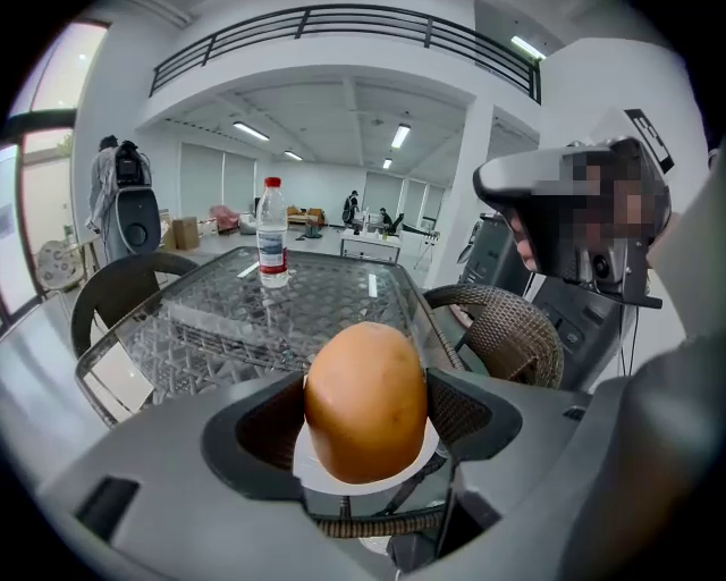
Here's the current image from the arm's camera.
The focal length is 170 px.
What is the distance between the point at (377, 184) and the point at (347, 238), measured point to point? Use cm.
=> 515.8 cm
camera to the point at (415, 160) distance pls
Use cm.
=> 405.9 cm
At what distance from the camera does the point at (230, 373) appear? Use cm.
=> 17.4 cm
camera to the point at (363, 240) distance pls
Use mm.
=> 1742 mm
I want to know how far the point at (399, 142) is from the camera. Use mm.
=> 2635 mm
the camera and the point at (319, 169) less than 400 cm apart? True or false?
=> false
